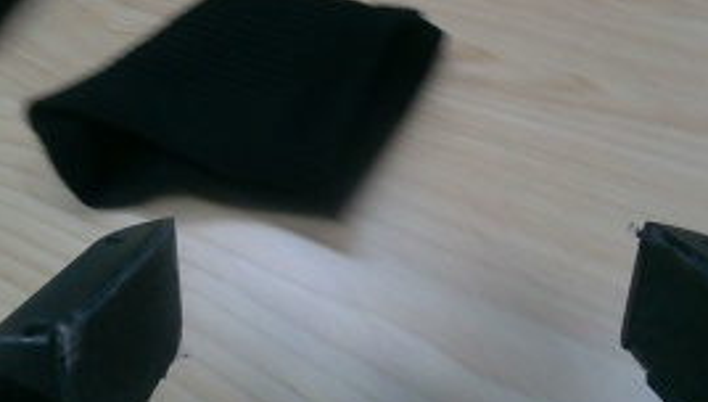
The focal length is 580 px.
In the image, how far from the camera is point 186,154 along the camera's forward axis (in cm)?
17.5

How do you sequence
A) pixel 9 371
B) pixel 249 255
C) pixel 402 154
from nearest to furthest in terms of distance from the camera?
pixel 9 371, pixel 249 255, pixel 402 154

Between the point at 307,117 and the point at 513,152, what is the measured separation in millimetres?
67

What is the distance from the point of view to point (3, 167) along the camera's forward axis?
0.190m

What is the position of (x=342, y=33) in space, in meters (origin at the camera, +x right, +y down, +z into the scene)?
(-0.004, -0.057, 0.199)

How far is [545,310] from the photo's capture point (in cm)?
15.2

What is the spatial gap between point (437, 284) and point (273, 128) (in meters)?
0.069

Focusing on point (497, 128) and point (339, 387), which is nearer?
point (339, 387)

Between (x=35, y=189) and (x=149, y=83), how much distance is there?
0.050 meters

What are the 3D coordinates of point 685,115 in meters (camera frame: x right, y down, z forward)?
(0.109, -0.028, 0.192)

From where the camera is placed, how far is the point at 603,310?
0.152 metres

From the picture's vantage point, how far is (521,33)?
0.220 metres

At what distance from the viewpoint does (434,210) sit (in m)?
0.173

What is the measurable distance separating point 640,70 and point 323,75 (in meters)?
0.112

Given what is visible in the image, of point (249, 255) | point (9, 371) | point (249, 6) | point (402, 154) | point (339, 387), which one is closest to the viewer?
point (9, 371)

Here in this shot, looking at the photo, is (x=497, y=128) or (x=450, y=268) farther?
(x=497, y=128)

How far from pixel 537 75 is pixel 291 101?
0.088 metres

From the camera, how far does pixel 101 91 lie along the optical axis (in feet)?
0.609

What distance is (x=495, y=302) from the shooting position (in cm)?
15.4

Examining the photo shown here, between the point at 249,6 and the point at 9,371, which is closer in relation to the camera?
the point at 9,371

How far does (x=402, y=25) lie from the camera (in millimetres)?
205

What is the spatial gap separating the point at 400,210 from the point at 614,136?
0.076m

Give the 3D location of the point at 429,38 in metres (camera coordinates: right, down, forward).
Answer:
(0.028, -0.060, 0.215)
